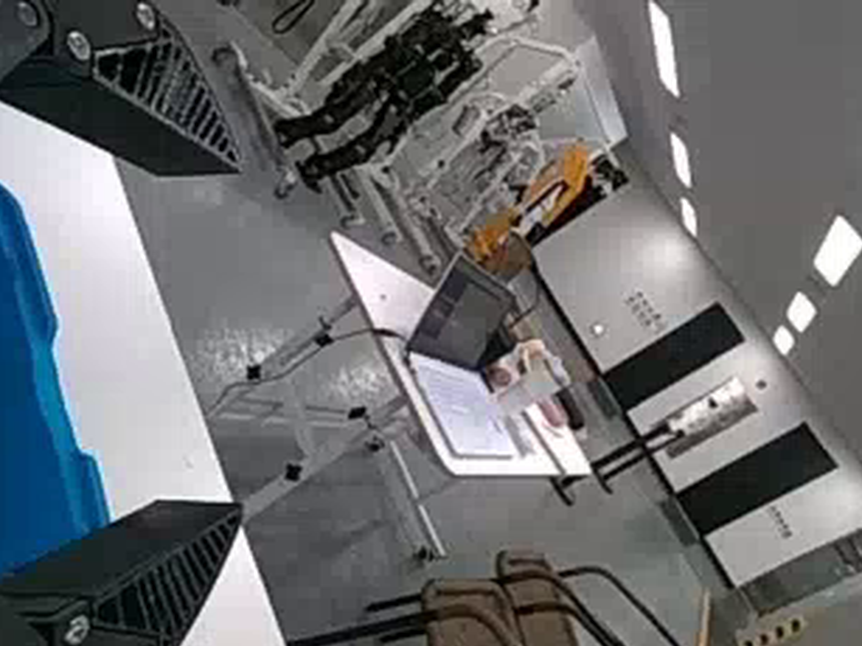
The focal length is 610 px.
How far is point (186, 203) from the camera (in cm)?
238.0
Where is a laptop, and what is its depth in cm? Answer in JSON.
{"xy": [470, 304], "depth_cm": 137.3}
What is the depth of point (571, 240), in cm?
814.8
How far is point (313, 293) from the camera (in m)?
2.861
